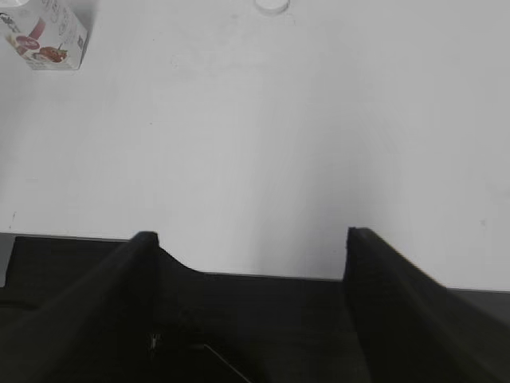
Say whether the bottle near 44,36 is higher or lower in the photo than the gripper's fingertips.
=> higher
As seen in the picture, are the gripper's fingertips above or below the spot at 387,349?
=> above
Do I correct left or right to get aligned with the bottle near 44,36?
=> left
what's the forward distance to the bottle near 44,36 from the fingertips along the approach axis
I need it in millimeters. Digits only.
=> 289
